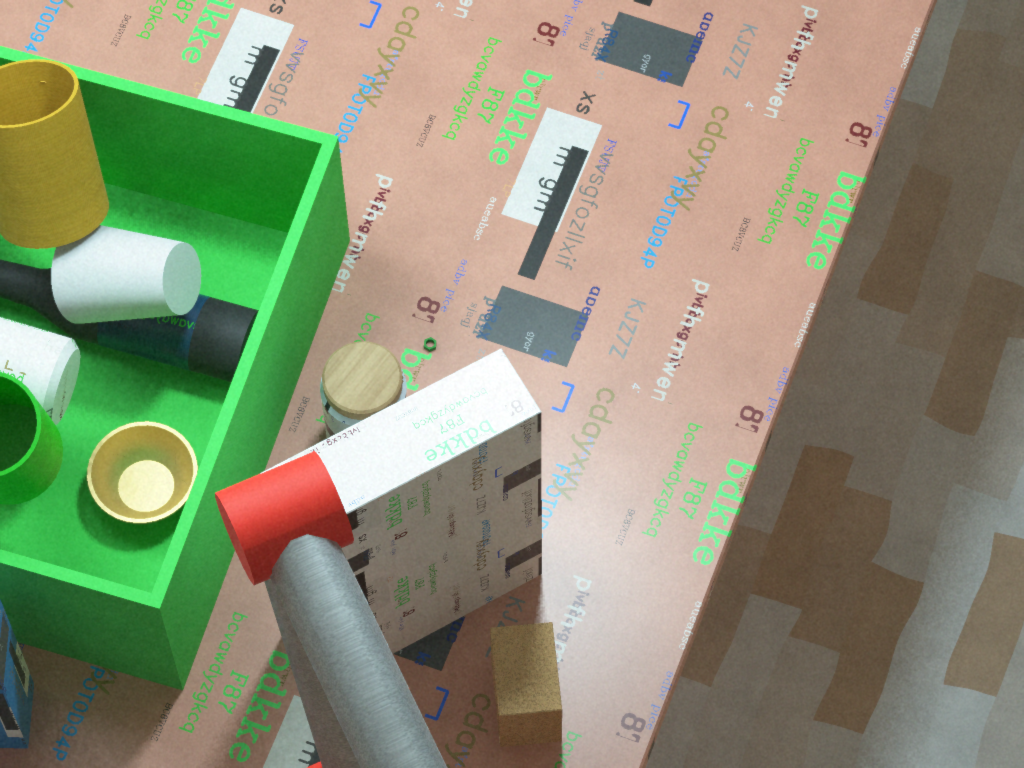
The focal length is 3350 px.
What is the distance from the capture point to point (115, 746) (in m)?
2.508

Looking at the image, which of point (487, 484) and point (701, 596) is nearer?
point (487, 484)

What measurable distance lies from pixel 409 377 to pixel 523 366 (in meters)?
0.090

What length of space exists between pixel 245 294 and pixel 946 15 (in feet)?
3.641

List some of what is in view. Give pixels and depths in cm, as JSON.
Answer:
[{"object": "bowl", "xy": [142, 472], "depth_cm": 259.6}, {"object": "cup", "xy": [124, 277], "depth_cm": 251.2}]

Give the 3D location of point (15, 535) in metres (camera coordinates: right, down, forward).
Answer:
(-0.382, 0.117, 2.578)

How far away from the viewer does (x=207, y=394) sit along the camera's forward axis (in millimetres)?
2628

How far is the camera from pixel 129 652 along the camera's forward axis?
2483 mm

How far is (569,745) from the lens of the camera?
2.505m

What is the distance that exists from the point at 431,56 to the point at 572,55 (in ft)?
0.381

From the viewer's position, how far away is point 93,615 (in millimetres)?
2432

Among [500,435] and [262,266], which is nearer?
[500,435]

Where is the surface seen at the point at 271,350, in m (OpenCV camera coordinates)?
(-0.180, -0.025, 2.507)

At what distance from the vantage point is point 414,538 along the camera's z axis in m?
2.365

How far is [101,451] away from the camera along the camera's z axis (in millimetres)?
2579

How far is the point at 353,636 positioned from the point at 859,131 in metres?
0.862

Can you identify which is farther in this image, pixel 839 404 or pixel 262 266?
pixel 839 404

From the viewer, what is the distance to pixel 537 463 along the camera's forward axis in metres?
2.369
